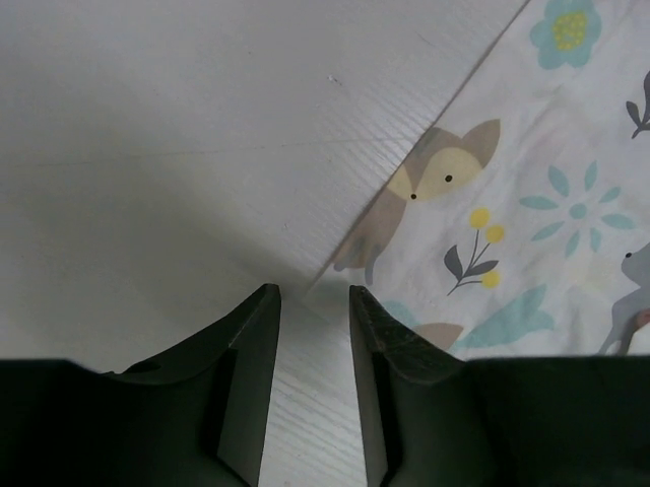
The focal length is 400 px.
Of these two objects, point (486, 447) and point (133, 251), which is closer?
point (486, 447)

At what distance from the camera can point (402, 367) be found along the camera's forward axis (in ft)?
0.235

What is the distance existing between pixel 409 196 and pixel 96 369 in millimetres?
135

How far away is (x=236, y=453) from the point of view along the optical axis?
8.1 cm

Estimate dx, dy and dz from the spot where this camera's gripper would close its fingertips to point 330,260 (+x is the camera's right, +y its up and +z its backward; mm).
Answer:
(7, 12, -2)

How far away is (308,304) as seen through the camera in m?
0.153

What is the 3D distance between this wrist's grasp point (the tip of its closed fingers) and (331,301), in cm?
1.0

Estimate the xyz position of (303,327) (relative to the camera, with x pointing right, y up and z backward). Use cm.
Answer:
(-1.0, -3.0, -15.5)

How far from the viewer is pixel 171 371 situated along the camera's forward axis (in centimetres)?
6.9

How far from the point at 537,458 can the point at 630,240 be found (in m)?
0.173

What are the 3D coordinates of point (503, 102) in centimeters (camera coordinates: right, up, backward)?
(6.6, 5.5, -14.7)

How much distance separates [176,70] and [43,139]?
0.051m

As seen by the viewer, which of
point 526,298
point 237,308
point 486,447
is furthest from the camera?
point 526,298

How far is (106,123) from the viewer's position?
13.5cm

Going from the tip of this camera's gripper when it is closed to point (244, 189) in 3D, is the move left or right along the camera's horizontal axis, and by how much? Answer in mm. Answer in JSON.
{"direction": "left", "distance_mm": 24}

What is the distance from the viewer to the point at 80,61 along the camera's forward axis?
0.131 meters

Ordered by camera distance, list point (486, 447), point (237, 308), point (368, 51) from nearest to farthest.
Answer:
point (486, 447) → point (237, 308) → point (368, 51)

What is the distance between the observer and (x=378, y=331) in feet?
0.315

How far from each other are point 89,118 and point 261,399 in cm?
10.9

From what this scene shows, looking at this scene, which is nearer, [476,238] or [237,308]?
[237,308]

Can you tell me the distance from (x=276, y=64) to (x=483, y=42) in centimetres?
7.6

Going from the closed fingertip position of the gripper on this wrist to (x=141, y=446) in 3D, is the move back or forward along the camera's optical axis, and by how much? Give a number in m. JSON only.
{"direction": "back", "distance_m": 0.101}

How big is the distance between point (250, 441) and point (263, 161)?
0.091 metres

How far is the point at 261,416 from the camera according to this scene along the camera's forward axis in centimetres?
11.1

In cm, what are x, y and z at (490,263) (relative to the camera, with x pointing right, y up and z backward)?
(6.5, -0.6, -15.8)

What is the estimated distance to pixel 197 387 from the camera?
5.9cm

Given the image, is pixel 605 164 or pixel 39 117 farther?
pixel 605 164
